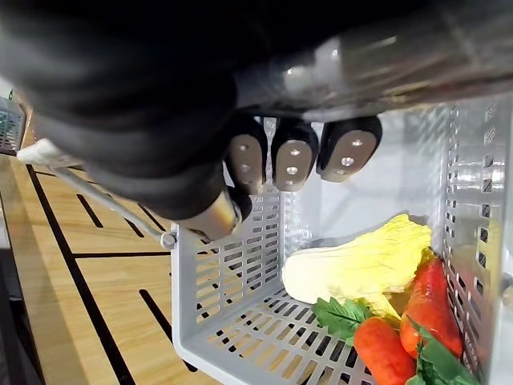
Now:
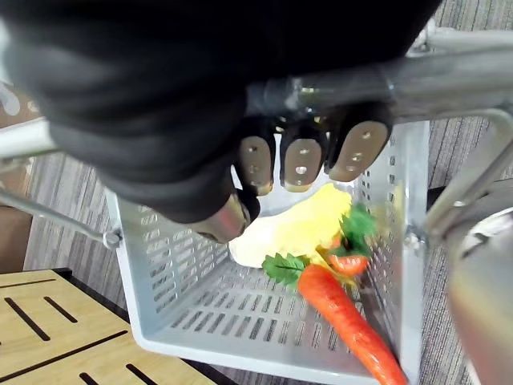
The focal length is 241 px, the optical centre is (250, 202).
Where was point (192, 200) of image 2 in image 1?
on the gripper
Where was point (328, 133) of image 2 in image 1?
on the gripper
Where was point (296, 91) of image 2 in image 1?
moved
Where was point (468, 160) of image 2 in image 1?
out of view
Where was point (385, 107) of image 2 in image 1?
on the gripper
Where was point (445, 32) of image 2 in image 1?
out of view
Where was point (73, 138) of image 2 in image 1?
on the gripper
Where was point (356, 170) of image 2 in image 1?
on the gripper
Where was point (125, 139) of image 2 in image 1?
on the gripper
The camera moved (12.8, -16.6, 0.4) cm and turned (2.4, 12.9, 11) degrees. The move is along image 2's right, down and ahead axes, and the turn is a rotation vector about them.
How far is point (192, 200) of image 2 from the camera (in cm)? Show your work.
Match in image 1: it moves with the camera, so can't triangulate
Estimated depth ≈ 7.3 cm
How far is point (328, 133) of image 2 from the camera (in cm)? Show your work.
Match in image 1: it moves with the camera, so can't triangulate
Estimated depth ≈ 8.6 cm
